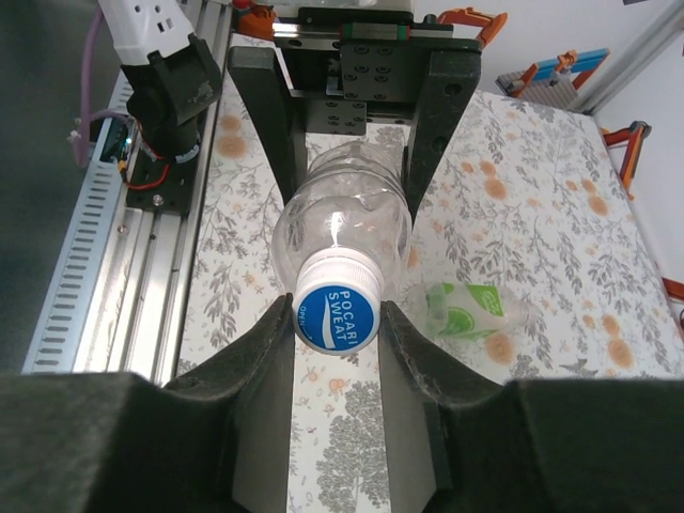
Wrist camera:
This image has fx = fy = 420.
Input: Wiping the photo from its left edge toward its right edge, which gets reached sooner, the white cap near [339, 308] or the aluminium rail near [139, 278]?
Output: the aluminium rail
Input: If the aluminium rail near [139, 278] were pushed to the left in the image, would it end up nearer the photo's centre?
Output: no
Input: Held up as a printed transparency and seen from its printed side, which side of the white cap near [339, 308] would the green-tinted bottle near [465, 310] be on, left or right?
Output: right
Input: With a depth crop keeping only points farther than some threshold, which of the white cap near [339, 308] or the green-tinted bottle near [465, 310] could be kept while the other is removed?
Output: the green-tinted bottle
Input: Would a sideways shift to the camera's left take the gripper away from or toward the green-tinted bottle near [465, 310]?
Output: away from
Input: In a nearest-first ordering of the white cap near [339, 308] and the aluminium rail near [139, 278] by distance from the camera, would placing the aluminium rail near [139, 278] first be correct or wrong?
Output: wrong
